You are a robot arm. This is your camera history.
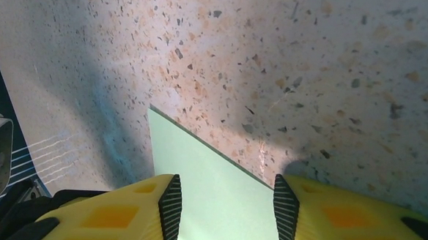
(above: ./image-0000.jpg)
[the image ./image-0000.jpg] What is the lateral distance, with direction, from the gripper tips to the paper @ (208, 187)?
Left 0.8 centimetres
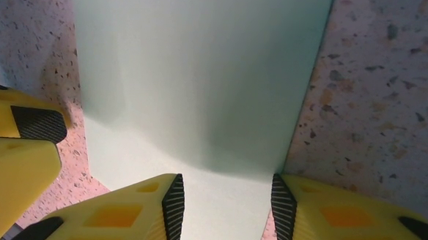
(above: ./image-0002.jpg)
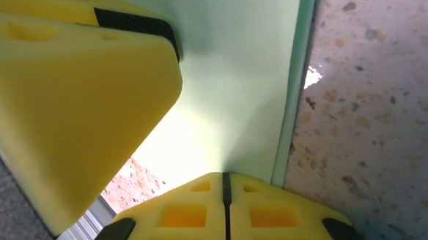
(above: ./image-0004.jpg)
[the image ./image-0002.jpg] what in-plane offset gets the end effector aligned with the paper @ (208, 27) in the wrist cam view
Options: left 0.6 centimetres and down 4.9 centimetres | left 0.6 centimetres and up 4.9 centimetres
left 0.6 centimetres and up 4.9 centimetres
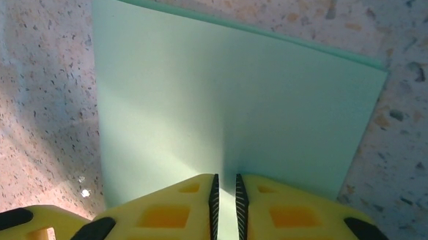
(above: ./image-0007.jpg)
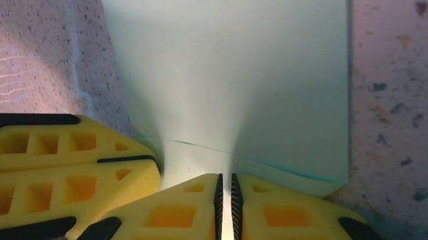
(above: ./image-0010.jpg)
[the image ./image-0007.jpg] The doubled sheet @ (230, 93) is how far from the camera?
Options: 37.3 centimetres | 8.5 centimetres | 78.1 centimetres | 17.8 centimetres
8.5 centimetres
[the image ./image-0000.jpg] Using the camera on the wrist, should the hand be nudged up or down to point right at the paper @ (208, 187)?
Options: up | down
down
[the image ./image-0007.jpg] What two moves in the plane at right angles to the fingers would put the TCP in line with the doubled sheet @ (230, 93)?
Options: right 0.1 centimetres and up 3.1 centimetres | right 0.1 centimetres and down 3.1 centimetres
right 0.1 centimetres and up 3.1 centimetres
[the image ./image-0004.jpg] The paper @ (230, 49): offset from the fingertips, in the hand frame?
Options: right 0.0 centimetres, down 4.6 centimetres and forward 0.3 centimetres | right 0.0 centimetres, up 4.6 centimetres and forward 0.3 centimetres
right 0.0 centimetres, up 4.6 centimetres and forward 0.3 centimetres
